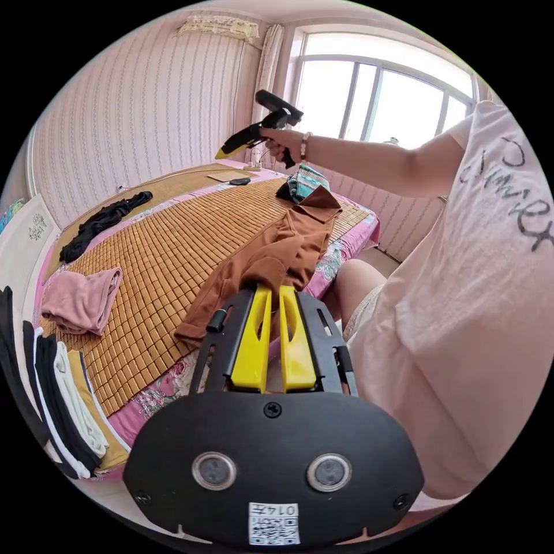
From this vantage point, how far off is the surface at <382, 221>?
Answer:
144 centimetres from the camera.
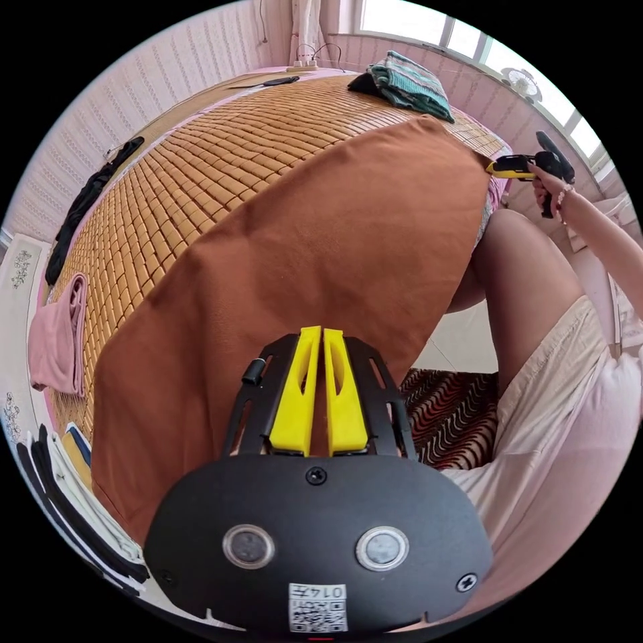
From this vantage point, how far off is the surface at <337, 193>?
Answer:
19 centimetres from the camera.
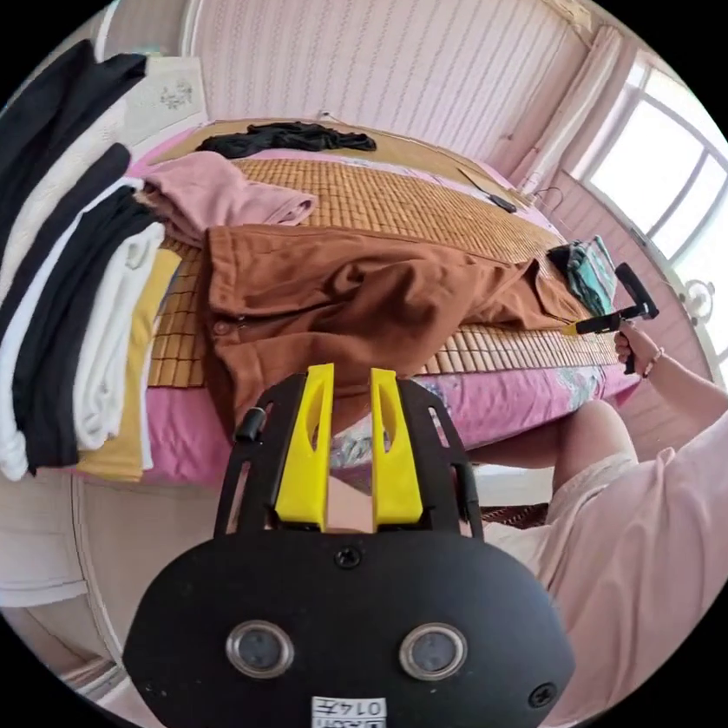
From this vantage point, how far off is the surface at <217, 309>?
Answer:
28 centimetres from the camera.
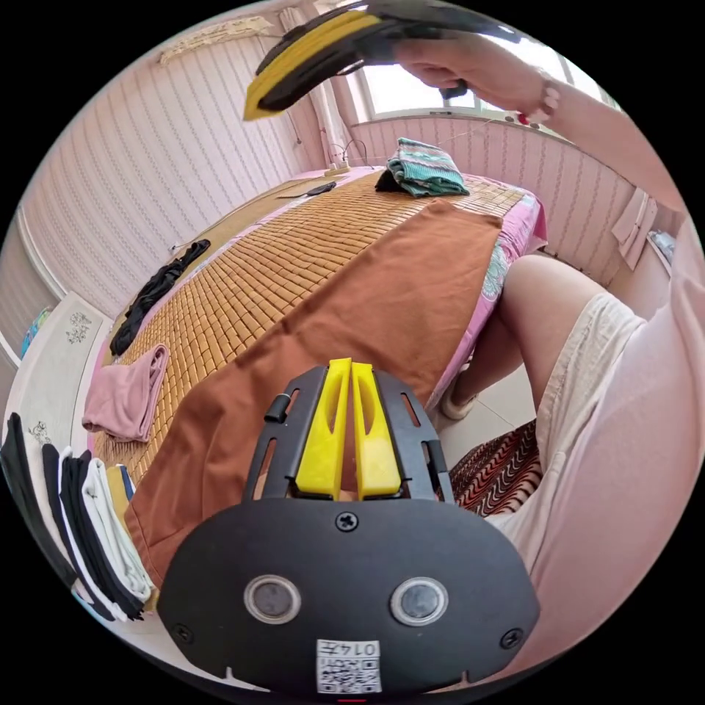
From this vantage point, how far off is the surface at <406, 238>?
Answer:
40 centimetres from the camera.
